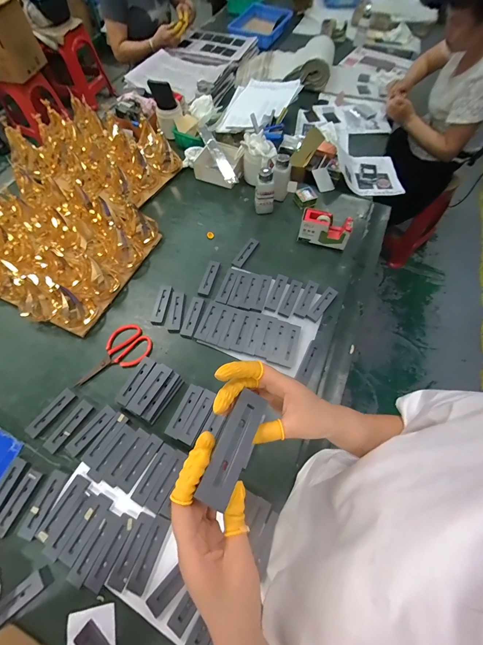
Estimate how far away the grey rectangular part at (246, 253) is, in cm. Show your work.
Endpoints: (255, 239), (234, 267)
True span ≈ 9.9 cm
Span in the image = √((255 − 234)² + (267 − 239)²) = 35 px
Focal length ≈ 280 px
Depth = focal length × true span ÷ span in the image = 280 × 9.9 ÷ 35 = 79.2 cm
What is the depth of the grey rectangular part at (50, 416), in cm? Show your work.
Endpoints: (28, 435), (72, 391)
True span ≈ 13.5 cm
Span in the image = √((72 − 28)² + (435 − 391)²) = 62 px
Depth = focal length × true span ÷ span in the image = 280 × 13.5 ÷ 62 = 61.0 cm
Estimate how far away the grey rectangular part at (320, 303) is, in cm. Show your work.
Endpoints: (333, 288), (309, 319)
True span ≈ 9.9 cm
Span in the image = √((333 − 309)² + (319 − 288)²) = 39 px
Depth = focal length × true span ÷ span in the image = 280 × 9.9 ÷ 39 = 71.1 cm
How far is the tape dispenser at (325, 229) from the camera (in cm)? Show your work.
Endpoints: (300, 223), (350, 235)
True span ≈ 14.4 cm
Span in the image = √((350 − 300)² + (235 − 223)²) = 51 px
Depth = focal length × true span ÷ span in the image = 280 × 14.4 ÷ 51 = 79.1 cm
